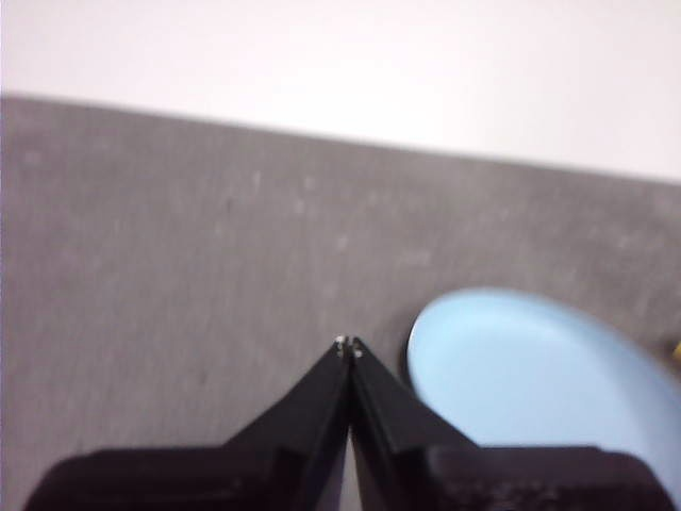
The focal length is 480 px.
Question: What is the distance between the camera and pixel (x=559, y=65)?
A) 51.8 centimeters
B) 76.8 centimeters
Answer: B)

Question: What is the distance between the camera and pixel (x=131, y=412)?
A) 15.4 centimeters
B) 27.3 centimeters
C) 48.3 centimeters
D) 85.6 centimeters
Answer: B)

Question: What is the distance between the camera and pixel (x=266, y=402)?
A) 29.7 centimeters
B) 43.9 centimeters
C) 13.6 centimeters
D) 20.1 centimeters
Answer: A)

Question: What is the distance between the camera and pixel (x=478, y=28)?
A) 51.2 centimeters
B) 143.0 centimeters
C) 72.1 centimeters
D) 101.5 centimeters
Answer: C)

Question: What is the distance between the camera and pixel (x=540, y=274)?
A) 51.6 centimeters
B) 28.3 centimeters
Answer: A)

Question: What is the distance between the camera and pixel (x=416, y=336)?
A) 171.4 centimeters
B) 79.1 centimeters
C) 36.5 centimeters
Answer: C)

